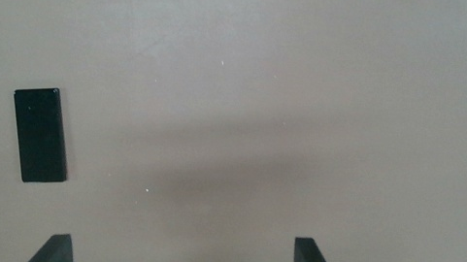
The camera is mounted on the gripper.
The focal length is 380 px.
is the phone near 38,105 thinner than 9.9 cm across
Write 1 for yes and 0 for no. 1
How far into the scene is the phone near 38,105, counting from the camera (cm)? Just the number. 61.3
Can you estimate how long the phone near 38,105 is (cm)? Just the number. 15.5
